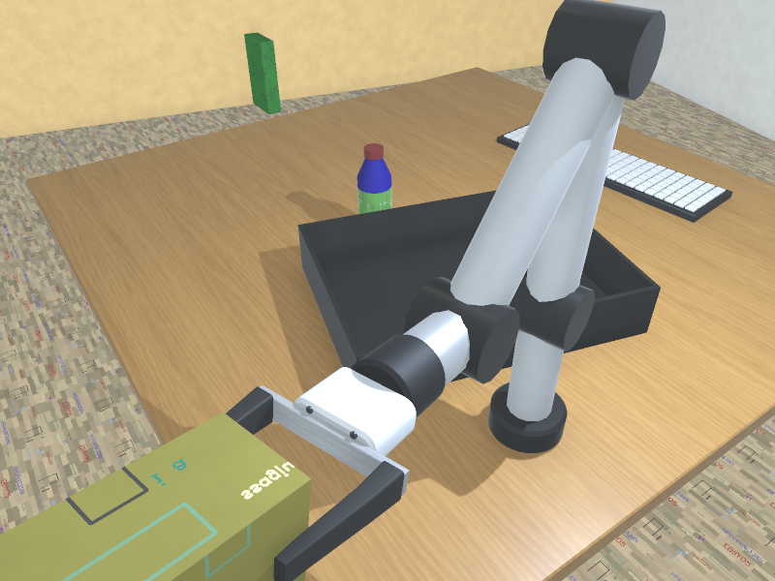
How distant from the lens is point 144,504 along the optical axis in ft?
0.931

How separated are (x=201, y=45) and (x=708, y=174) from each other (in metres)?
2.571

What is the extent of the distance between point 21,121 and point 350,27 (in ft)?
5.343

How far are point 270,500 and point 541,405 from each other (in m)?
0.440

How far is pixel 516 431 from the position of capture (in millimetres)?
685

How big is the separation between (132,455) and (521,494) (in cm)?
116.2

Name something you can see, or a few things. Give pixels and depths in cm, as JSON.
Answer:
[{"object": "bottle", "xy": [374, 181], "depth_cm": 97.0}]

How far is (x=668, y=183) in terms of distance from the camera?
1.160 metres

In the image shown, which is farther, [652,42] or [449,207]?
[449,207]

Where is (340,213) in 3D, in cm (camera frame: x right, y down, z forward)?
(-8.1, -13.3, 111.6)

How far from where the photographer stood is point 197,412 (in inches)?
29.59

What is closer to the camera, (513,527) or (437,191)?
(513,527)

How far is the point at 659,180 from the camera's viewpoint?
46.12 inches

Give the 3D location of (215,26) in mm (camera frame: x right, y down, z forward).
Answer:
(-813, -1248, 3060)

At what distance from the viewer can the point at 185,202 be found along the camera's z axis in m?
1.149

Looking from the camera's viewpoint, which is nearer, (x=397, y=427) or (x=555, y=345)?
(x=397, y=427)

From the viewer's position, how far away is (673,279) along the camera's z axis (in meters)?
0.956

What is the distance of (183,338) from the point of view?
2.811ft
